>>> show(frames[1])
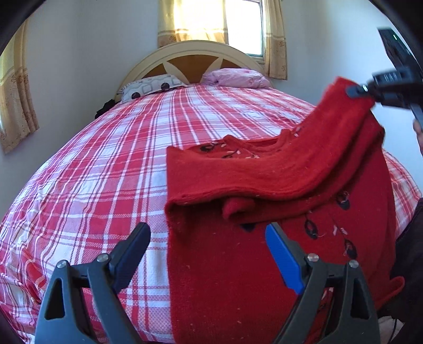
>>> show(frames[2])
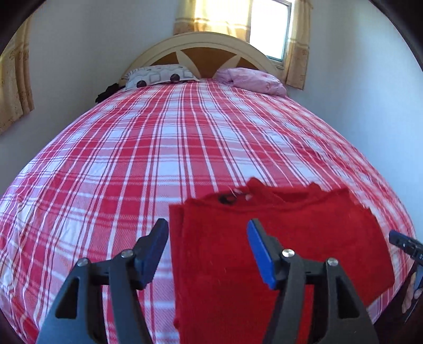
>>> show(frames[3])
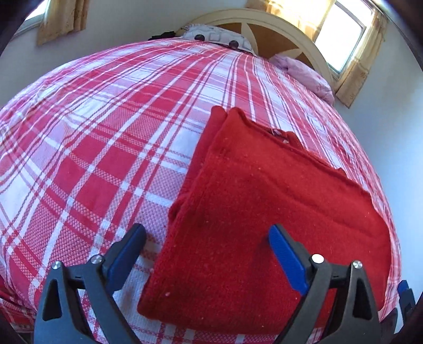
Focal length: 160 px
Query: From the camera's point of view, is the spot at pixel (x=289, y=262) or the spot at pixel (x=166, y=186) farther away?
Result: The spot at pixel (x=166, y=186)
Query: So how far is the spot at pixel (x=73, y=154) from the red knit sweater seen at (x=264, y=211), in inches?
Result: 6.9 in
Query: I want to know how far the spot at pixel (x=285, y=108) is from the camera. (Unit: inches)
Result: 13.4 in
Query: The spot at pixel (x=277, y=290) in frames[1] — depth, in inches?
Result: 4.4 in
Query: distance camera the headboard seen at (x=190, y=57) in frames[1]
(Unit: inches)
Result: 50.1 in
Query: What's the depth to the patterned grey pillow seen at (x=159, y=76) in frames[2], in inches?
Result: 37.2 in
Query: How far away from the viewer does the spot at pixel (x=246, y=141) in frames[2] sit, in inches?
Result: 15.7 in
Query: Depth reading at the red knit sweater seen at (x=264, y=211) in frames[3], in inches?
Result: 4.3 in
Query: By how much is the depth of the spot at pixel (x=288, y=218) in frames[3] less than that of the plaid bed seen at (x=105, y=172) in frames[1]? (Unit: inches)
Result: 6.5 in
